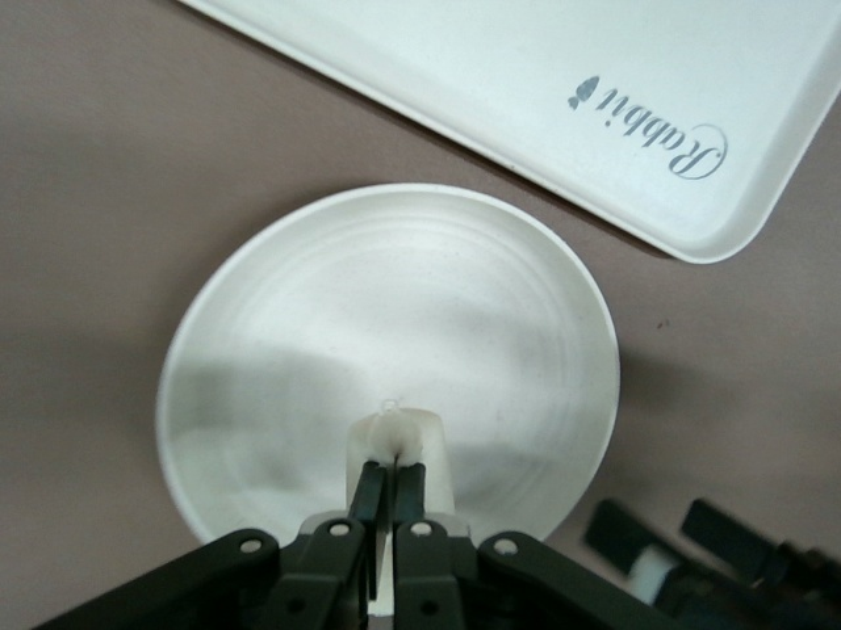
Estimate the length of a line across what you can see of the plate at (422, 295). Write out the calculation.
Actual span ≈ 19.4 cm
Edge pixels: (164, 367), (616, 358)
Span in pixels = √((616 − 164)² + (367 − 358)²) = 452 px
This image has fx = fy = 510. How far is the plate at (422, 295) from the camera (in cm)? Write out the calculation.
Distance = focal length × actual span / span in pixels = 510 × 19.4 / 452 = 21.9 cm
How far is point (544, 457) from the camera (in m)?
0.260
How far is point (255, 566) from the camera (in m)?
0.106
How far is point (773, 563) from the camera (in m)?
0.207
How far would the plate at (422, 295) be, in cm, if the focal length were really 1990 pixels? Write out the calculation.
Distance = focal length × actual span / span in pixels = 1990 × 19.4 / 452 = 85.4 cm
